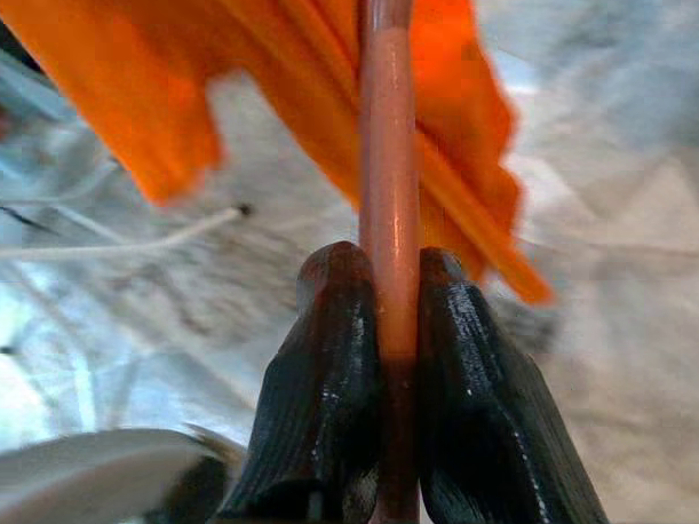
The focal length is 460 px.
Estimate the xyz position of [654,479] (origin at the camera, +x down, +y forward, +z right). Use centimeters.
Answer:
(27.2, 57.8, 38.2)

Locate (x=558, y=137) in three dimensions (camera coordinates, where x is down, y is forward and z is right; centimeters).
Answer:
(-21.6, 79.8, 36.3)

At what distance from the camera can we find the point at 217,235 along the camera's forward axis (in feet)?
3.302

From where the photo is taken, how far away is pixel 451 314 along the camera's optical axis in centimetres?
6.9

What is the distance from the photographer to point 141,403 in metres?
0.926

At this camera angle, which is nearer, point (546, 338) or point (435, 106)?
point (435, 106)

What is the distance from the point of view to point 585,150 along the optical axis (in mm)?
779

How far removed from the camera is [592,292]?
0.691 metres

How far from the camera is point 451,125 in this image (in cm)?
12.5

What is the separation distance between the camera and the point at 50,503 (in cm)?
31.9

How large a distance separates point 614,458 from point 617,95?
0.585 metres

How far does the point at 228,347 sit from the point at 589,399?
0.618 meters

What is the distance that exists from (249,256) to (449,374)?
911 millimetres

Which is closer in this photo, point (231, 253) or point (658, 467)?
point (658, 467)

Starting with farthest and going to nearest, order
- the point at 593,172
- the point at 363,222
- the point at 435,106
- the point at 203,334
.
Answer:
the point at 203,334 > the point at 593,172 > the point at 435,106 > the point at 363,222

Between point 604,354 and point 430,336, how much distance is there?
2.247 ft

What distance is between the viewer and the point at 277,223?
947 mm
